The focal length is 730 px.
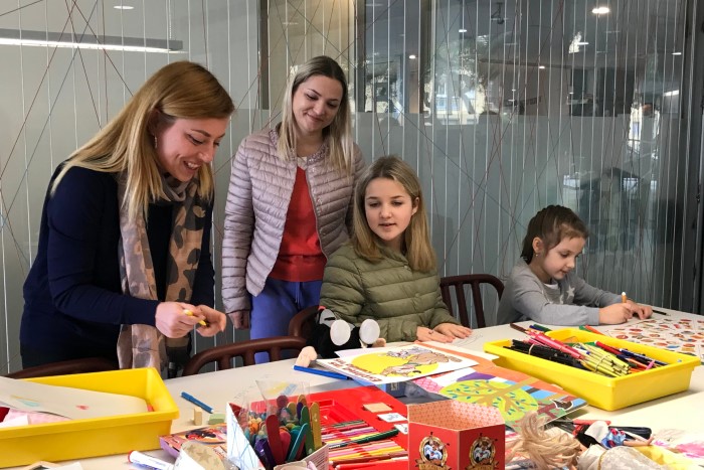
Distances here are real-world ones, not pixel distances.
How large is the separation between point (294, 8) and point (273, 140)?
74 centimetres

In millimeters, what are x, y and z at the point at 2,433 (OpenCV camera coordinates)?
(-525, 298, 1095)

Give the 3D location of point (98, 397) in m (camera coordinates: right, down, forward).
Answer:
(-0.46, 0.29, 1.32)

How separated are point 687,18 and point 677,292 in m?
1.60

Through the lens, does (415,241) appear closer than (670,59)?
Yes

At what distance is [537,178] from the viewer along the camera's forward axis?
3.70 metres

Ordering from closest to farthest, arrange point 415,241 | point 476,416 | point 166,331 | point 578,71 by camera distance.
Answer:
point 476,416
point 166,331
point 415,241
point 578,71

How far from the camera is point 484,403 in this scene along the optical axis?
134cm

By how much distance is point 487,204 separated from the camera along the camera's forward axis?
3.55m

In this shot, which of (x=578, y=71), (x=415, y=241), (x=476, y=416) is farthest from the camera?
(x=578, y=71)

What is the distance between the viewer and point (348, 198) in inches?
97.0

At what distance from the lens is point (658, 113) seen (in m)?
4.14

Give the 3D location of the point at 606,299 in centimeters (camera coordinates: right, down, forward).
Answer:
(93, 23, 266)

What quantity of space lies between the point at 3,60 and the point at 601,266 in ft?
10.2

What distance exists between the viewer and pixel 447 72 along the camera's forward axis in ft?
10.9

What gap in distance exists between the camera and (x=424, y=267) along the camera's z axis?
7.51 feet

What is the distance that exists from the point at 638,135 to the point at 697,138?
1.48 feet

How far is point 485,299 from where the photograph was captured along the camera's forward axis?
11.9 ft

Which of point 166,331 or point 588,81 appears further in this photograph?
point 588,81

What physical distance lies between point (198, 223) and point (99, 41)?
1.00 metres

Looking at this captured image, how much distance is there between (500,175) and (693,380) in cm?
206

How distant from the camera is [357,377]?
1481mm

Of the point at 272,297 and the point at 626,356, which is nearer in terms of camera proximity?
the point at 626,356
